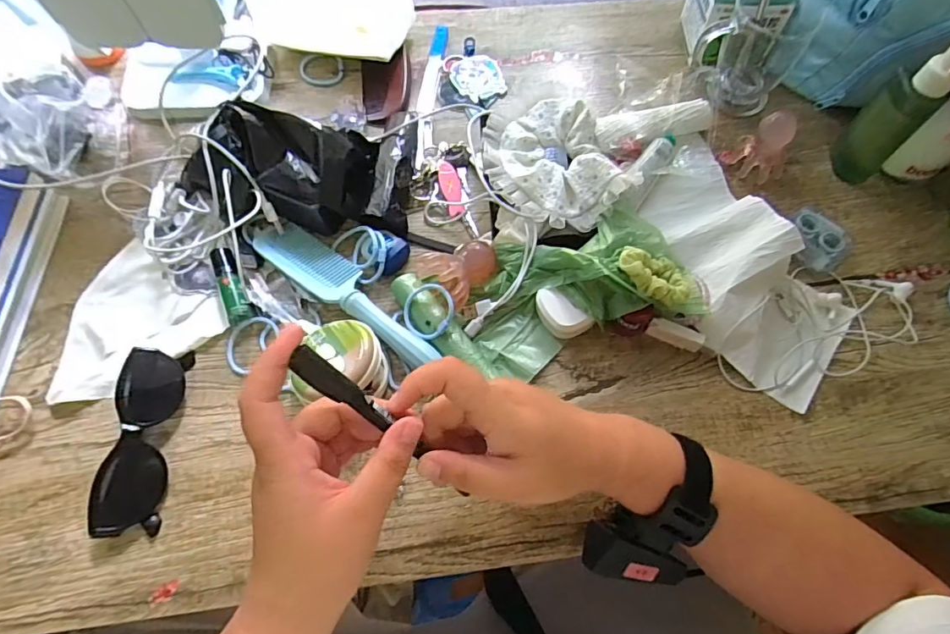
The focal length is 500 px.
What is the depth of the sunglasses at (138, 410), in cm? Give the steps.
Edges: (155, 349), (117, 537)
Physical span ≈ 14.7 cm
Span in the image = √((155 − 117)² + (537 − 349)²) = 192 px
Depth = focal length × physical span ÷ span in the image = 500 × 14.7 ÷ 192 = 38.3 cm
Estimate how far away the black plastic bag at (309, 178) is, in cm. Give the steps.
Edges: (191, 154), (409, 196)
Physical span ≈ 20.4 cm
Span in the image = √((409 − 191)² + (196 − 154)²) = 222 px
Depth = focal length × physical span ÷ span in the image = 500 × 20.4 ÷ 222 = 45.9 cm
